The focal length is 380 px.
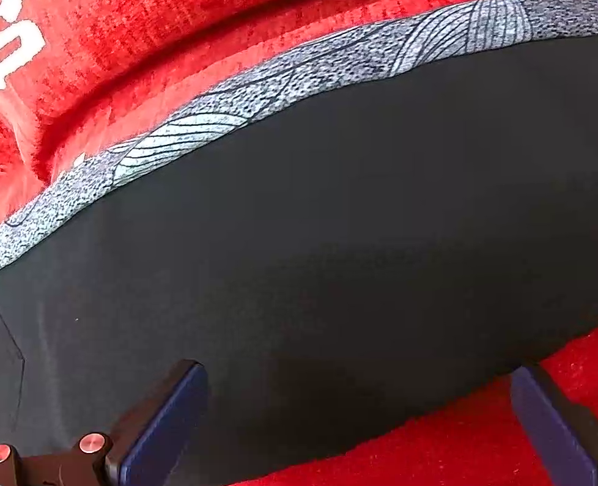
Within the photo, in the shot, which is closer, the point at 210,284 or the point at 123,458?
the point at 123,458

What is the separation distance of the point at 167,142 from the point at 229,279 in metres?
0.083

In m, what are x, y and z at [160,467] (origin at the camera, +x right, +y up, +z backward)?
(-0.036, -0.053, -0.075)

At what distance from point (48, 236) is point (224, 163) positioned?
0.146m

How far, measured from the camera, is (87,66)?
0.200 metres

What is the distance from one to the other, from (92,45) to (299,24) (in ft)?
0.431

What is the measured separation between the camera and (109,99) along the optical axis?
24.4 cm

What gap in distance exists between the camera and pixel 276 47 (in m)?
0.207

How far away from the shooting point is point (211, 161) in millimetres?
174

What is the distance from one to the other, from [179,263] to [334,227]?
73 mm

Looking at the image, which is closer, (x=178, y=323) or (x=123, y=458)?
(x=123, y=458)

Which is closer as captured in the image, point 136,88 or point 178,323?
point 178,323

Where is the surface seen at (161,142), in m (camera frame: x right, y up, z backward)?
(-0.074, 0.052, -0.185)

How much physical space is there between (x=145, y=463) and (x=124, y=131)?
0.226 meters

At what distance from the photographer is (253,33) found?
21.4cm

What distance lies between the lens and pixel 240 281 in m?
0.152

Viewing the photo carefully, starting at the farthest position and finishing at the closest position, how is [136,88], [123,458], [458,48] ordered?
1. [136,88]
2. [458,48]
3. [123,458]

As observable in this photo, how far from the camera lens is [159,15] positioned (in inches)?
7.24

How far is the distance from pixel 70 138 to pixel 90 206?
0.338 feet

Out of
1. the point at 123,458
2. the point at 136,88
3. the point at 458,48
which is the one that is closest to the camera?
the point at 123,458

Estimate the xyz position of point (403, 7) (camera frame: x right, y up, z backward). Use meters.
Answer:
(0.055, 0.140, -0.185)

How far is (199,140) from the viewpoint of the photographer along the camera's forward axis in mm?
179

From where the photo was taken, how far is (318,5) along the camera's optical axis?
204 mm
